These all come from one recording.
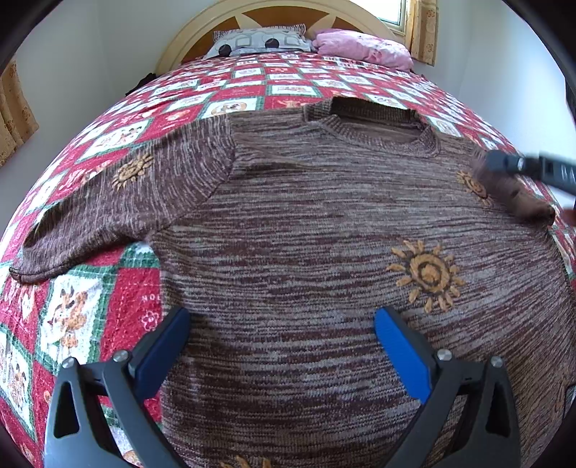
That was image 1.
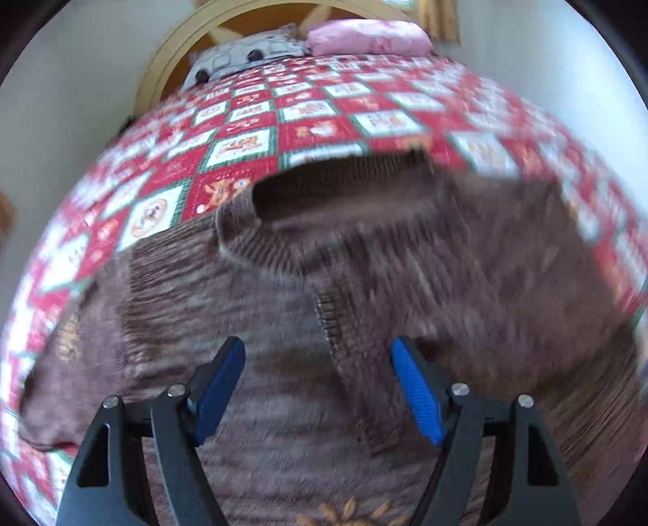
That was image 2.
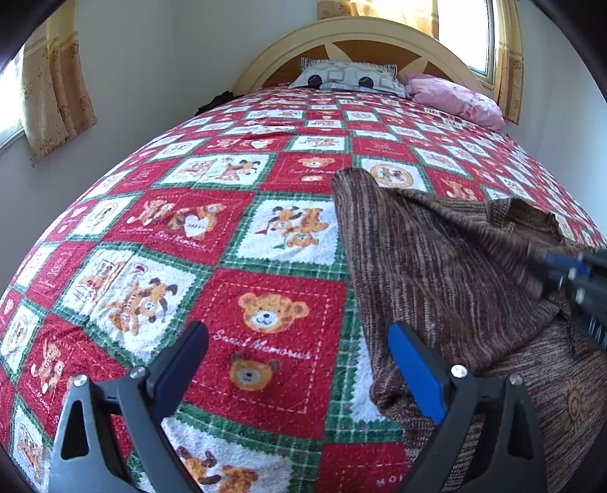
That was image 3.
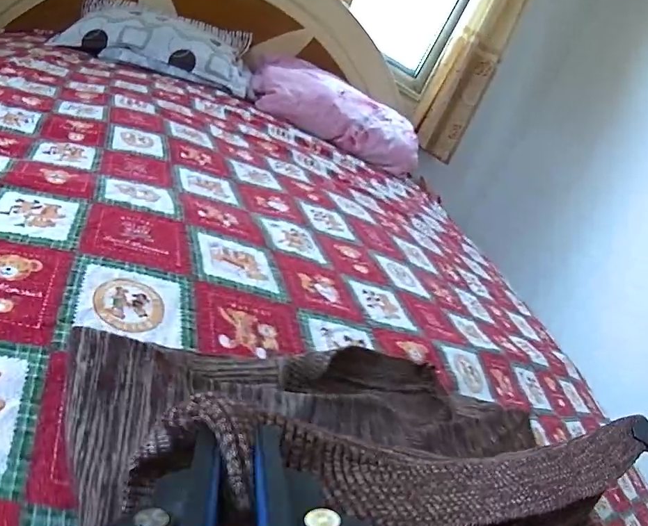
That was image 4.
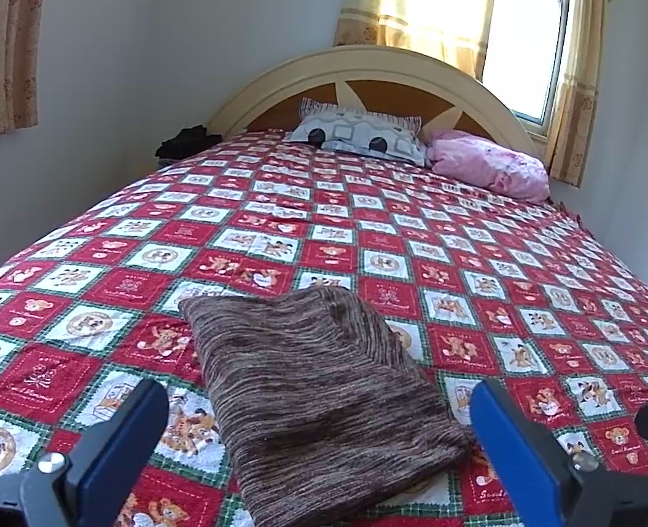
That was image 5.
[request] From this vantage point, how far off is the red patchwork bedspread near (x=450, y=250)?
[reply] ~73.2 cm.
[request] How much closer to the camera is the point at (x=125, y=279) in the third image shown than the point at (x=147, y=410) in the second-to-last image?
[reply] 4.2 cm.
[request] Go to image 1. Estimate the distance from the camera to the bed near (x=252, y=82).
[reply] ~38.7 cm.
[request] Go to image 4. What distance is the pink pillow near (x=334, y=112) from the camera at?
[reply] ~125.8 cm.
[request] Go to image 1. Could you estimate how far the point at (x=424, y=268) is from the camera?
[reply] ~12.1 cm.
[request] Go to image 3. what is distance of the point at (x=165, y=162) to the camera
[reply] ~31.4 cm.
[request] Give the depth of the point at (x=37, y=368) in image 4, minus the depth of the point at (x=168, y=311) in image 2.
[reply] 4.5 cm.
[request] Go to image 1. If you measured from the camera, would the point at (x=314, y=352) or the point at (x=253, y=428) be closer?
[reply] The point at (x=253, y=428).
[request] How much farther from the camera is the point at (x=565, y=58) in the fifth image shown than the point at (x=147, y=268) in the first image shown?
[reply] 141.3 cm.
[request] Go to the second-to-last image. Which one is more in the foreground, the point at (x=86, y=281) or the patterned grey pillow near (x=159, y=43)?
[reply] The point at (x=86, y=281).
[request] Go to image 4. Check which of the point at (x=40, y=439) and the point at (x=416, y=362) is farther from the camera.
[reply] The point at (x=416, y=362).
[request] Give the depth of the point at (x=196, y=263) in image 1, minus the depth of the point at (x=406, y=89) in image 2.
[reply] -23.9 cm.
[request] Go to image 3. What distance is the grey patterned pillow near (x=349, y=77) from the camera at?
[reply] ~91.9 cm.
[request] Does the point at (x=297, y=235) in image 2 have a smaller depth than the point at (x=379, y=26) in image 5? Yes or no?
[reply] Yes.
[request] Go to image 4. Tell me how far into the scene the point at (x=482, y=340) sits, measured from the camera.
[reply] ~59.2 cm.
